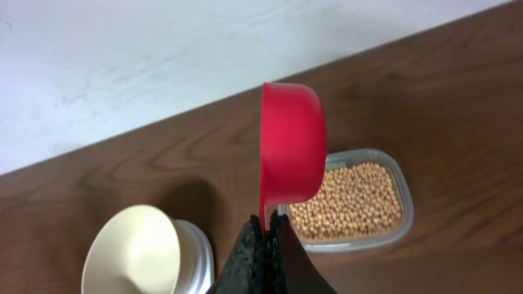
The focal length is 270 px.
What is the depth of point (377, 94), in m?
0.452
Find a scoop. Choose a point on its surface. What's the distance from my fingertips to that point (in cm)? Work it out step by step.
Where the fingertips would meet: at (258, 243), depth: about 9.5 cm
Scoop: at (292, 145), depth: about 9.4 cm
Ahead = object depth - fingertip depth = 9.4 - 9.5 = -0.1 cm
Right of the fingertips: about 1.2 cm
Down from the fingertips: about -3.5 cm
Distance = sqrt(ahead^2 + right^2 + down^2) = sqrt((-0.1)^2 + 1.2^2 + (-3.5)^2) = 3.7 cm
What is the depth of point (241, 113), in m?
0.534
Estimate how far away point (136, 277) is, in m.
0.422
